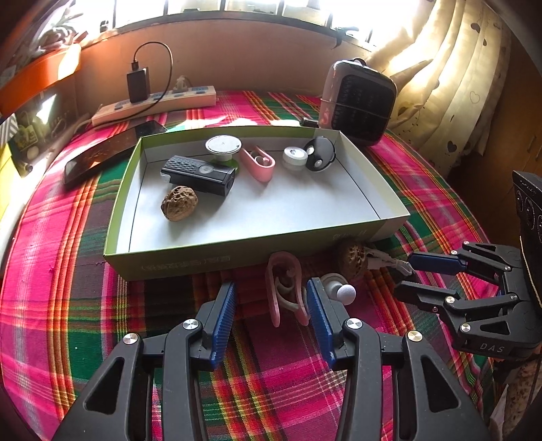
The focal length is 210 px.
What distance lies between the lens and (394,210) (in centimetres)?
17.7

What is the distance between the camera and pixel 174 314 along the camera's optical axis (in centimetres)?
11.7

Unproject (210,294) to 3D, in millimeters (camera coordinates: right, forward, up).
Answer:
(-40, 130, -43)

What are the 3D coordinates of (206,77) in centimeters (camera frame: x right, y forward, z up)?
(-15.9, 39.2, 37.5)

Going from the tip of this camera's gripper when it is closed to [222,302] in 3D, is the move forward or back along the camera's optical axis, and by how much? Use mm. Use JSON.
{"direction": "back", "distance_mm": 35}

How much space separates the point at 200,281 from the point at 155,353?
0.242 feet

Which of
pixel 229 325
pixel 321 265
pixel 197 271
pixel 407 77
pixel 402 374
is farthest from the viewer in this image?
pixel 407 77

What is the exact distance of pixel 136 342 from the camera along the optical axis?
0.061 meters

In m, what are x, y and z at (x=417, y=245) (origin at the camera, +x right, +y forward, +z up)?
(0.161, 0.189, -0.016)

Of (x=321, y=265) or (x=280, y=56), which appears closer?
(x=321, y=265)

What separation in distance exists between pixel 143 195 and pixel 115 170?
0.248 feet

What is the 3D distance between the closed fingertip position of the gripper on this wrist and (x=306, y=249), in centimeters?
3.7

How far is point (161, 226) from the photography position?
0.152 meters

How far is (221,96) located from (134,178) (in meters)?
0.324

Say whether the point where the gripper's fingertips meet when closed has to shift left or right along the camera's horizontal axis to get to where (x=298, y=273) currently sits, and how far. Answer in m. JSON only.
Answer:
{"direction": "right", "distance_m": 0.018}

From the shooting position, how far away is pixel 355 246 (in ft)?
0.455

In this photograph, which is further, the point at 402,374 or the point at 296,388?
the point at 296,388

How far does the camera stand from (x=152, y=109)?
28.7 centimetres

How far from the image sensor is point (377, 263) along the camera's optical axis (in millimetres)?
156

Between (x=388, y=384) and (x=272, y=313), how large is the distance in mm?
105

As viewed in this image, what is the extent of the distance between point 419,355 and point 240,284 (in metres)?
0.115

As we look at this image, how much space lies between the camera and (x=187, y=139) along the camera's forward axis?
194 millimetres

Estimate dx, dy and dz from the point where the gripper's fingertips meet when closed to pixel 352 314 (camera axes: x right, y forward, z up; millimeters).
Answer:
(59, 5, -26)

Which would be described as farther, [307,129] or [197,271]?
[307,129]

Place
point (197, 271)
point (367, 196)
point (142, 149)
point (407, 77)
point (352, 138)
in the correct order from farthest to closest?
point (407, 77)
point (352, 138)
point (367, 196)
point (142, 149)
point (197, 271)

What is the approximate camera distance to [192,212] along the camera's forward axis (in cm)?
16.7

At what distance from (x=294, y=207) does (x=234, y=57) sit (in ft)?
1.475
